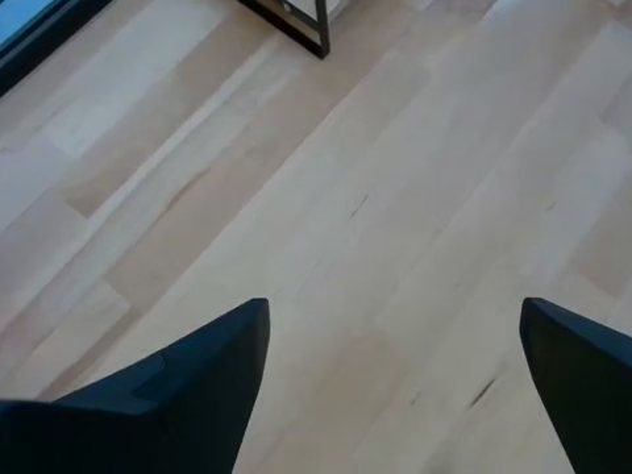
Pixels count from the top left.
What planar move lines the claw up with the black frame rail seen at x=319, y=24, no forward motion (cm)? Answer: 3.8 cm left; 10.4 cm up
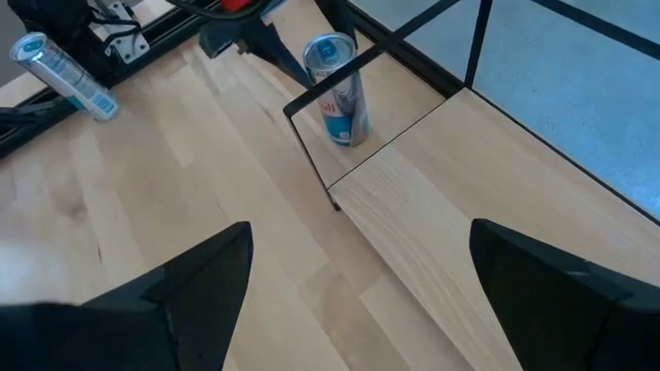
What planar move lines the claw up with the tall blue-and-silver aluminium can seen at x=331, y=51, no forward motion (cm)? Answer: 0.9 cm left; 6.5 cm up
